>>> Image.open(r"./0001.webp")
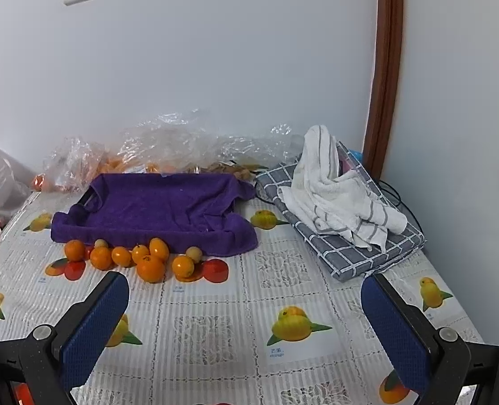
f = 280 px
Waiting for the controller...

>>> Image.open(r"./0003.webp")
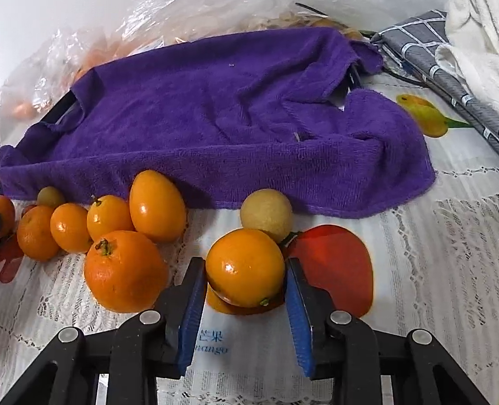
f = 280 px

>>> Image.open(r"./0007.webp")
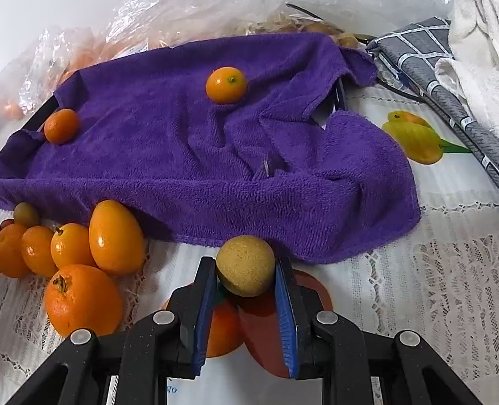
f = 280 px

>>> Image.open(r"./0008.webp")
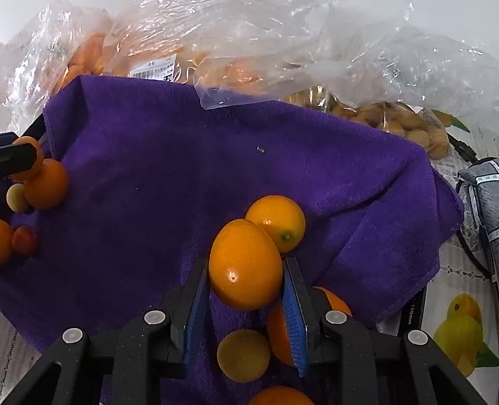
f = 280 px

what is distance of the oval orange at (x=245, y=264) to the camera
Roughly 10.5 centimeters.
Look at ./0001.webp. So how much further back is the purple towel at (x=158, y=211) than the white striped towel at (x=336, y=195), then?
The purple towel at (x=158, y=211) sits 7.1 centimeters further back.
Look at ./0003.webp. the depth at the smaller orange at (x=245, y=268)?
Depth: 10.4 centimeters.
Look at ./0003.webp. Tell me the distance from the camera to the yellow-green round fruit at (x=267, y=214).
The depth is 12.8 centimeters.
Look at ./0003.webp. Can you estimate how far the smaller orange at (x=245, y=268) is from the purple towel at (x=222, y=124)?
Just about 12.9 centimeters.
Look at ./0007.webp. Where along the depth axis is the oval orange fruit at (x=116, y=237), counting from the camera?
Around 12.5 centimeters.
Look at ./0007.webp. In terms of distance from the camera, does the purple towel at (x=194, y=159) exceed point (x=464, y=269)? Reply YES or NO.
YES.
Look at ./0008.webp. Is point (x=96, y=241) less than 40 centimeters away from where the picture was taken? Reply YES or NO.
YES.
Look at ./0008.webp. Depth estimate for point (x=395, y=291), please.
It's roughly 12.6 centimeters from the lens.
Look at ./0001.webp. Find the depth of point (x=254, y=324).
Point (x=254, y=324) sits about 33.7 centimeters away.
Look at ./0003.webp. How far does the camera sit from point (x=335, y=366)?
About 6.2 centimeters.
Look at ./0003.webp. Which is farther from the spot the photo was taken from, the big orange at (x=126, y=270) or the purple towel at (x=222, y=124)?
The purple towel, it's more distant.
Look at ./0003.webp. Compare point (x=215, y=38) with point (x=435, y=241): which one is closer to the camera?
Point (x=435, y=241) sits closer.
